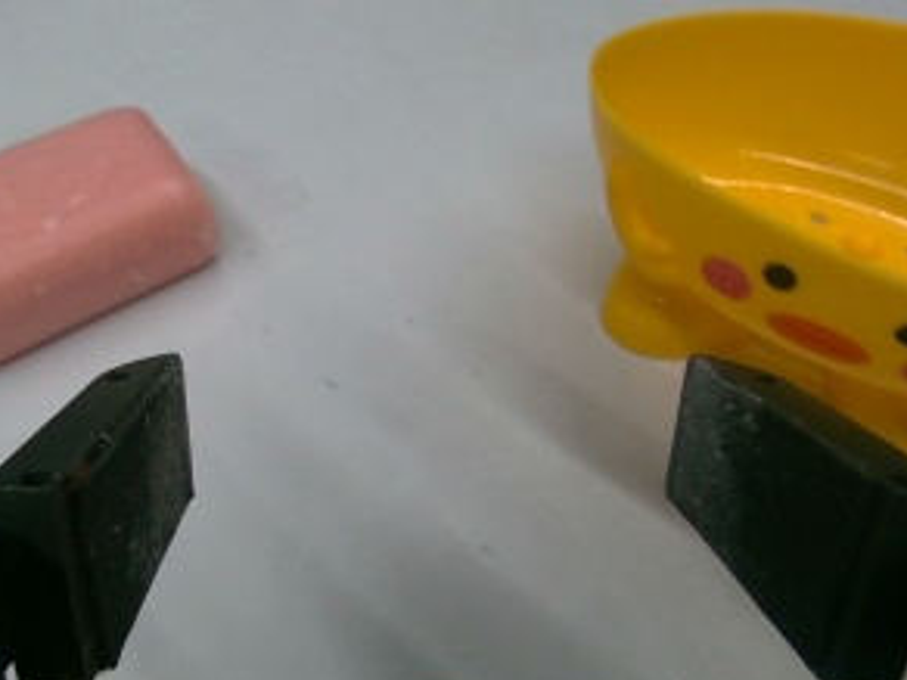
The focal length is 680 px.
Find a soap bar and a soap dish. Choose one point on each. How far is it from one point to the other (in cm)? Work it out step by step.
Soap bar: at (51, 234), depth: about 16.4 cm
Soap dish: at (824, 203), depth: about 15.5 cm
Offset in the image plane: about 18.3 cm
Depth offset = 16.4 - 15.5 = 0.9 cm
Total distance = sqrt(offset in the image plane^2 + depth offset^2) = sqrt(18.3^2 + 0.9^2) = 18.3 cm
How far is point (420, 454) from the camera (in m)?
0.15
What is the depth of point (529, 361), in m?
0.17
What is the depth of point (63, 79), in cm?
25.6
